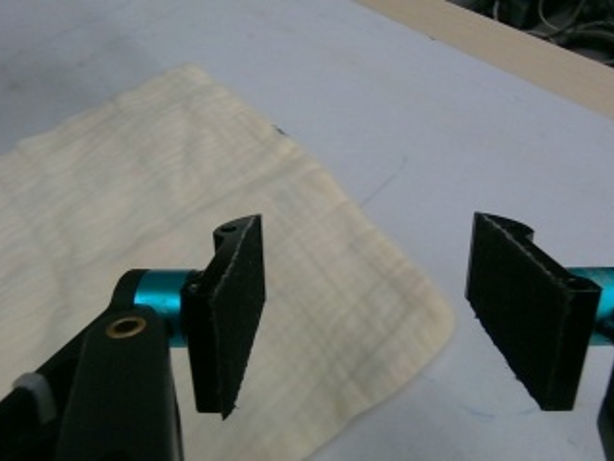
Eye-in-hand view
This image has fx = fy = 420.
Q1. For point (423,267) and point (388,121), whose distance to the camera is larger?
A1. The more distant is point (388,121).

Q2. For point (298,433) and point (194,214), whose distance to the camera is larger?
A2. The more distant is point (194,214).

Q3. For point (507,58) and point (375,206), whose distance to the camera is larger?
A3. The more distant is point (507,58).

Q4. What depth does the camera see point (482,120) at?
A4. Somewhere near 10 in.

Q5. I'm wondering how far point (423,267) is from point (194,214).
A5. That's roughly 5 in.

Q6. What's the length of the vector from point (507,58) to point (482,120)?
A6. roughly 3 in

